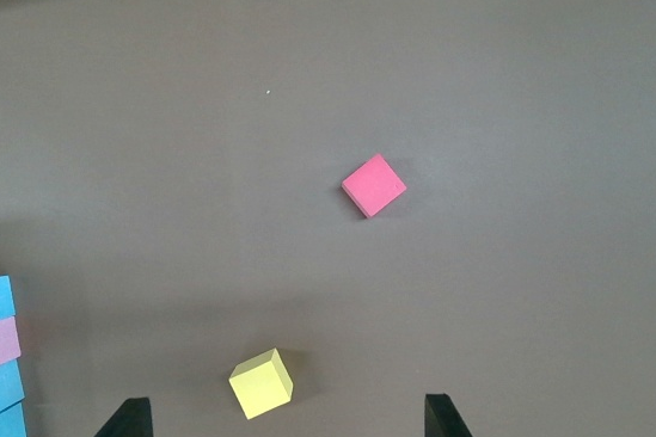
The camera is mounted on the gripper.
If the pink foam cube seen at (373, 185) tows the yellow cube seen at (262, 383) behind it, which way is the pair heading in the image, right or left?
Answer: right
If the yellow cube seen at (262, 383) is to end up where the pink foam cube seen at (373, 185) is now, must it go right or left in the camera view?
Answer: right
